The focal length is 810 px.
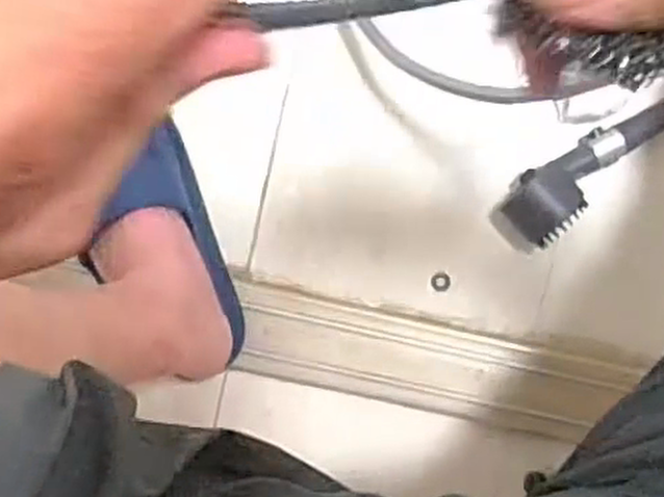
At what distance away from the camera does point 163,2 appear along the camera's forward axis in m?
0.16

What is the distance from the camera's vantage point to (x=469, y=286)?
2.666 feet

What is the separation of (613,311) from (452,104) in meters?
0.27

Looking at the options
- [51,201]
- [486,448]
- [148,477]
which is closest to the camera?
[51,201]

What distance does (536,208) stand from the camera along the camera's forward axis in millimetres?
738

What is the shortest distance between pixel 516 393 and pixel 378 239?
20.9 cm

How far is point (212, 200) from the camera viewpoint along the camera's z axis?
32.22 inches

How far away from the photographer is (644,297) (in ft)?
2.60

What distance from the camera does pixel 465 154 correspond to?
80.7cm

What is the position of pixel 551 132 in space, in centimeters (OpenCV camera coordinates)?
(22.0, -11.6, 79.4)

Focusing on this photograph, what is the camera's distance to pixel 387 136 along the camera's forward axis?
2.690 feet

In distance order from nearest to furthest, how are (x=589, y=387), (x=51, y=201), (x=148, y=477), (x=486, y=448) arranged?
(x=51, y=201), (x=148, y=477), (x=589, y=387), (x=486, y=448)

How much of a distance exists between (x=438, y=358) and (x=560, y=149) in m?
0.24

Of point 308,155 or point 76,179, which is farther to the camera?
point 308,155

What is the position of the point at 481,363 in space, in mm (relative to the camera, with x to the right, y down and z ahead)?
(152, 117, 805)

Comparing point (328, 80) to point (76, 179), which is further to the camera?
point (328, 80)

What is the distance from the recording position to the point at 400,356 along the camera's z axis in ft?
2.71

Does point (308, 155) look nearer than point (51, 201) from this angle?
No

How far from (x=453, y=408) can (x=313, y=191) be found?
260mm

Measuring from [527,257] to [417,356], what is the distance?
15.0cm

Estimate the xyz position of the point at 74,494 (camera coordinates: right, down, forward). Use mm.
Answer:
(-113, 111, 389)

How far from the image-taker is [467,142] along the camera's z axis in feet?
2.68

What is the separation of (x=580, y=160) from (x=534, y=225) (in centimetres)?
7.9
